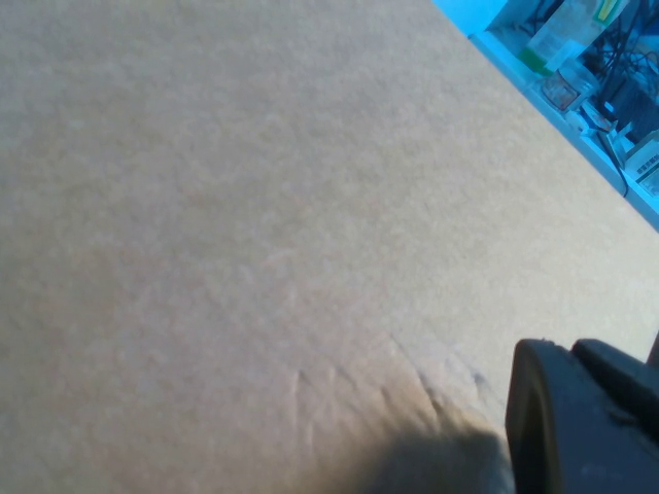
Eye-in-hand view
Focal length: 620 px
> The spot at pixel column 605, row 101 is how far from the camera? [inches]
56.9 in
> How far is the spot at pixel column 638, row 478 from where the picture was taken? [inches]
2.8 in
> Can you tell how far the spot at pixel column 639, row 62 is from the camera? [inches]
58.2 in
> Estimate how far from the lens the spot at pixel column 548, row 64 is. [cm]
136.9 cm
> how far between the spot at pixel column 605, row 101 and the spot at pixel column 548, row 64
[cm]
18.8 cm
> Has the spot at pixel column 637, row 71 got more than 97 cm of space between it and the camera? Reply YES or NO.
YES
